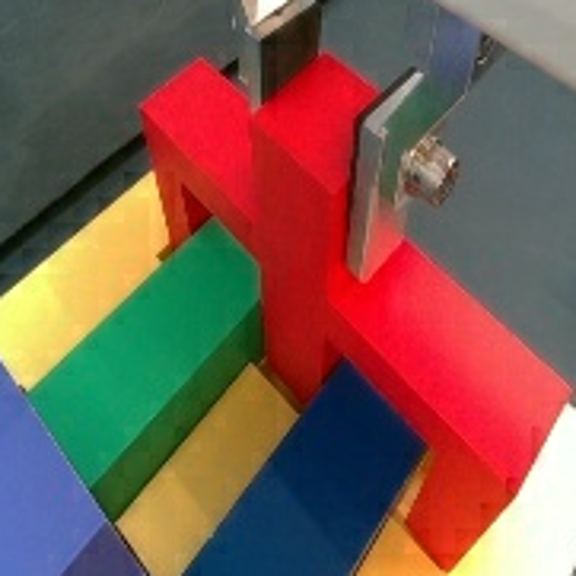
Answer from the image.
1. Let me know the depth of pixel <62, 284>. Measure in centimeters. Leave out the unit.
22
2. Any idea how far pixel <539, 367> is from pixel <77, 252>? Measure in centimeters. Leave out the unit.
20
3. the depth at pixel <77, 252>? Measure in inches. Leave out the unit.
9
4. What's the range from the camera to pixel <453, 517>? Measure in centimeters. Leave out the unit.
15
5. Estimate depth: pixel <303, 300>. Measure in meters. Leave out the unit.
0.16
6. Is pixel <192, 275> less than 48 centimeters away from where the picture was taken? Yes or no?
yes
